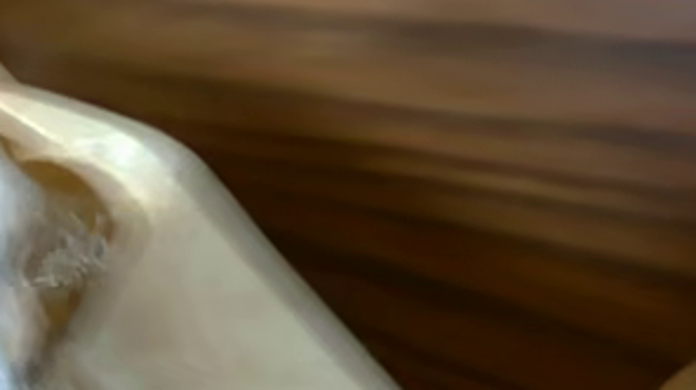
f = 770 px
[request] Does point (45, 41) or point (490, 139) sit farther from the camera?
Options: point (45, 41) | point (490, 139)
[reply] point (45, 41)
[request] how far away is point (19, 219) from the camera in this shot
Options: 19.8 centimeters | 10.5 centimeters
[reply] 10.5 centimeters
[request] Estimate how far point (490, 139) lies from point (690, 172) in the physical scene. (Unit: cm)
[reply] 1.8 centimeters
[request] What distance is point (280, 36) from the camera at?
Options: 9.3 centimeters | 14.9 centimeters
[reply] 9.3 centimeters
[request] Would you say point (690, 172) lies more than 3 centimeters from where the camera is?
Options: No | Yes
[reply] Yes
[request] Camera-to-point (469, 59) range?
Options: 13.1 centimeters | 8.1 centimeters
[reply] 8.1 centimeters
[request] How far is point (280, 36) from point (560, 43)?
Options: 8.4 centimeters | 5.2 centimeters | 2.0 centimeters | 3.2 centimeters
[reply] 3.2 centimeters
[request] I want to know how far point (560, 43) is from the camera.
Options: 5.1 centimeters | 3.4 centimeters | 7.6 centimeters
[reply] 7.6 centimeters
